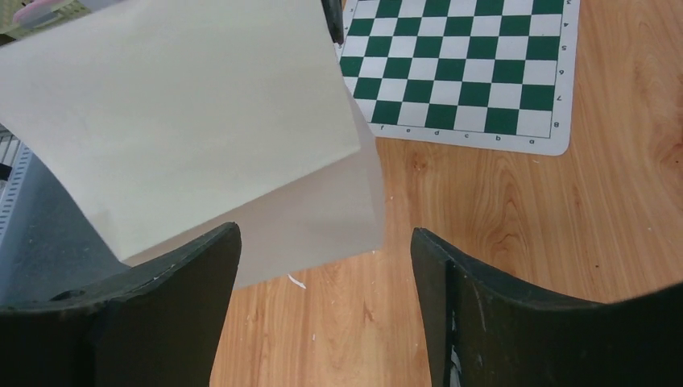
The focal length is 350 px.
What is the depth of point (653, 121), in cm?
38.3
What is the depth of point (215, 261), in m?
0.12
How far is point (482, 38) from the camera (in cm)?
47.9
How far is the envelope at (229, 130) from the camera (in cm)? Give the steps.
Actual span ≈ 12.8 cm
Edges: (58, 178), (351, 97)
Apparent span = √((351 − 58)² + (178 − 97)²) = 304 px
Depth = focal length × actual span ÷ apparent span = 350 × 12.8 ÷ 304 = 14.7 cm
